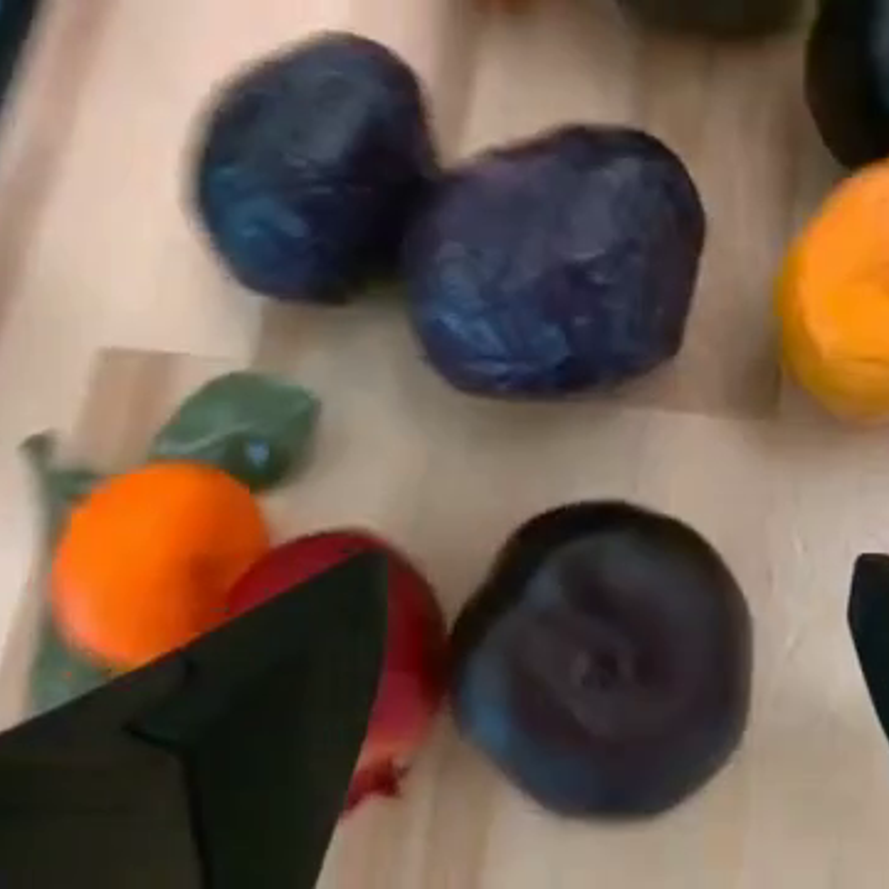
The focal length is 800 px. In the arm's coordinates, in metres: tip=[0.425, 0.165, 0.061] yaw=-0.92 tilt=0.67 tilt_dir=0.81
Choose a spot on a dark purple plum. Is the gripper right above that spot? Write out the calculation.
Dark purple plum: at (603, 655)
Spot straight below the gripper: (628, 601)
Error right in the image ≈ -0.005 m
Error up in the image ≈ -0.008 m
Image right, in the arm's axes = (cos(yaw), sin(yaw)) = (cos(-0.92), sin(-0.92)) = (0.606, -0.796)
Image up, in the arm's axes = (-sin(yaw), cos(yaw)) = (0.796, 0.606)
Move = error right * image right + error up * image up = -0.005 * (0.606, -0.796) + (-0.008) * (0.796, 0.606) = (-0.009, -0.001) m
Goal = tip + move = (0.425, 0.165) + (-0.009, -0.001) = (0.416, 0.164) m
Length of the move = sqrt((-0.009)^2 + (-0.001)^2) = 0.009 m
Lined up (within 0.02 m)? 0.009 < 0.02, so yes
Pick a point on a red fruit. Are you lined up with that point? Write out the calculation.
Red fruit: at (411, 653)
Spot straight below the gripper: (628, 601)
Error right in the image ≈ -0.040 m
Error up in the image ≈ -0.007 m
Image right, in the arm's axes = (cos(yaw), sin(yaw)) = (cos(-0.92), sin(-0.92)) = (0.606, -0.796)
Image up, in the arm's axes = (-sin(yaw), cos(yaw)) = (0.796, 0.606)
Move = error right * image right + error up * image up = -0.040 * (0.606, -0.796) + (-0.007) * (0.796, 0.606) = (-0.030, 0.028) m
Goal = tip + move = (0.425, 0.165) + (-0.030, 0.028) = (0.395, 0.193) m
Length of the move = sqrt((-0.030)^2 + 0.028^2) = 0.041 m
Lined up (within 0.02 m)? 0.041 >= 0.02, so no
